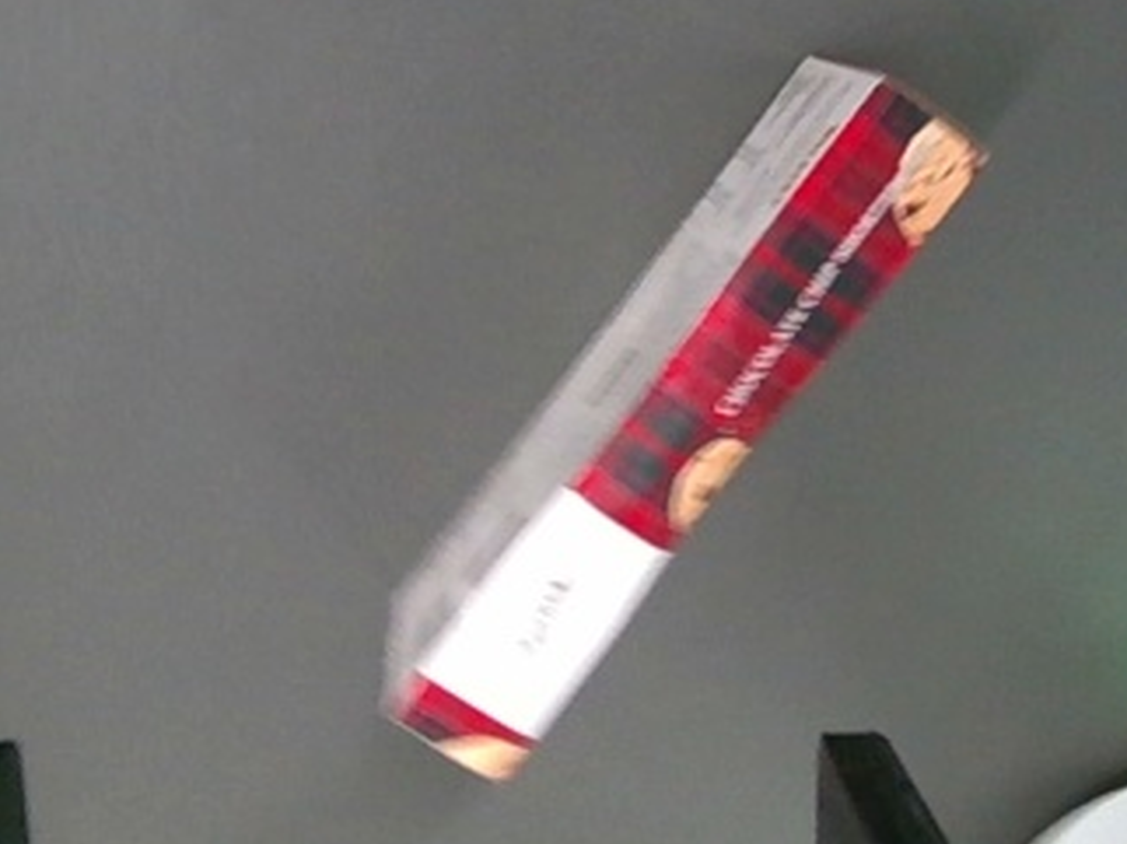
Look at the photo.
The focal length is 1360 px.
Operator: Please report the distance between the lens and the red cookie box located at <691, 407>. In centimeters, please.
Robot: Approx. 37.6 centimeters
